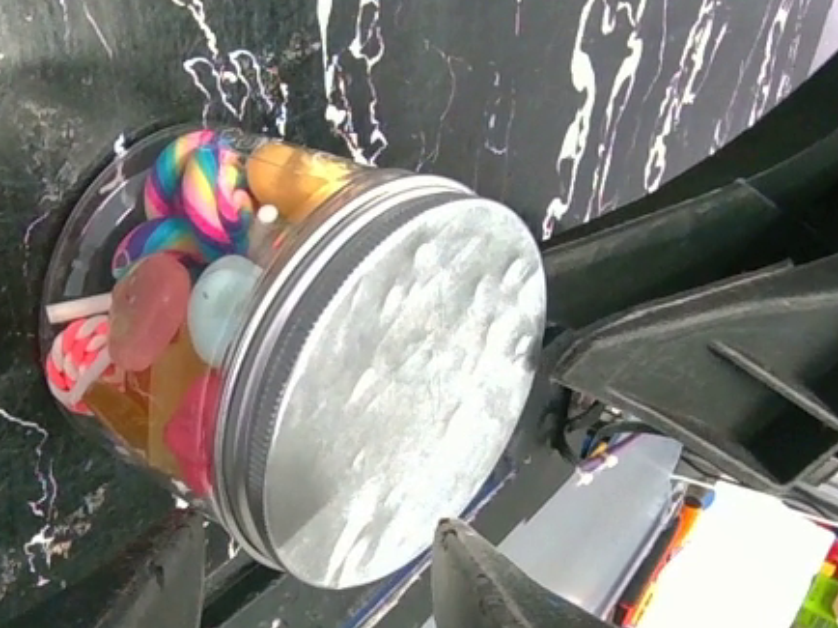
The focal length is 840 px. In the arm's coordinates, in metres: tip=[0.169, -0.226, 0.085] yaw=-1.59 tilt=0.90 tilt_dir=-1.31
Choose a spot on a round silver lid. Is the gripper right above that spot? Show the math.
Round silver lid: pixel (379, 412)
Where the gripper would land: (308, 527)
Error right in the picture ≈ 0.019 m
Error up in the picture ≈ 0.015 m
Picture right, in the arm's axes = (cos(yaw), sin(yaw)) = (cos(-1.59), sin(-1.59)) = (-0.019, -1.000)
Picture up, in the arm's axes = (-sin(yaw), cos(yaw)) = (1.000, -0.019)
Move = error right · picture right + error up · picture up = 0.019 · (-0.019, -1.000) + 0.015 · (1.000, -0.019) = (0.015, -0.019) m
Goal = tip + move = (0.169, -0.226) + (0.015, -0.019) = (0.184, -0.245) m
Distance to move = √(0.015² + (-0.019)²) = 0.024 m
Lined up (within 0.02 m)? 0.024 ≥ 0.02, so no
